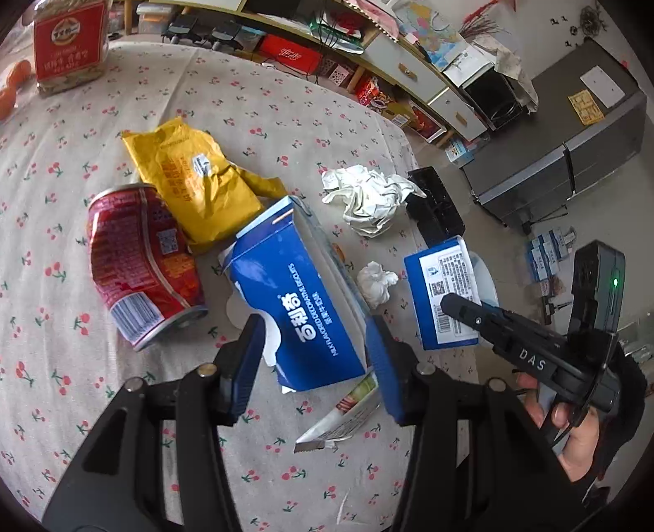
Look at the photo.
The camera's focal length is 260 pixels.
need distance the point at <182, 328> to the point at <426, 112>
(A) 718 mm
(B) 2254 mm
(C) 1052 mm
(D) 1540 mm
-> D
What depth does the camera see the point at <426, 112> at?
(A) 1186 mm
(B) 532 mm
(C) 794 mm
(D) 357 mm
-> A
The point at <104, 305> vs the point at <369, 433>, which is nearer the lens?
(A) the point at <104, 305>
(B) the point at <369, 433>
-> A
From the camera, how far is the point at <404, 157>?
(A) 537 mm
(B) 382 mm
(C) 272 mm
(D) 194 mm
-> B
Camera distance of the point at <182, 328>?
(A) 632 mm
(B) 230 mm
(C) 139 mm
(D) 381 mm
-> C
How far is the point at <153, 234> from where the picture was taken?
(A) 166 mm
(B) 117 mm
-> B
